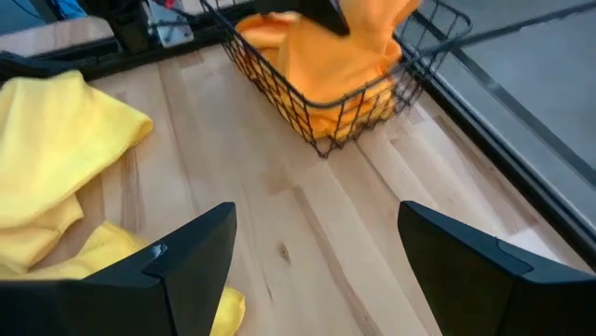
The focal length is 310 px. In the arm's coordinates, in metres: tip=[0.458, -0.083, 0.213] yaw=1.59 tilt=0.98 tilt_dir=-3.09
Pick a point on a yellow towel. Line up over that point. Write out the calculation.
Yellow towel: pixel (69, 129)
Where the gripper would land: (321, 320)
Offset right in the image ≈ -0.310 m
Offset up in the image ≈ 0.213 m
Image right, in the arm's axes = (cos(yaw), sin(yaw)) = (cos(1.59), sin(1.59)) = (-0.019, 1.000)
Image up, in the arm's axes = (-sin(yaw), cos(yaw)) = (-1.000, -0.019)
Move = offset right × image right + offset up × image up = -0.310 × (-0.019, 1.000) + 0.213 × (-1.000, -0.019) = (-0.207, -0.314) m
New position = tip + move = (0.458, -0.083) + (-0.207, -0.314) = (0.251, -0.397) m
Distance to move = √((-0.207)² + (-0.314)²) = 0.376 m
Lined up before the move (within 0.02 m)? 0.376 ≥ 0.02, so no
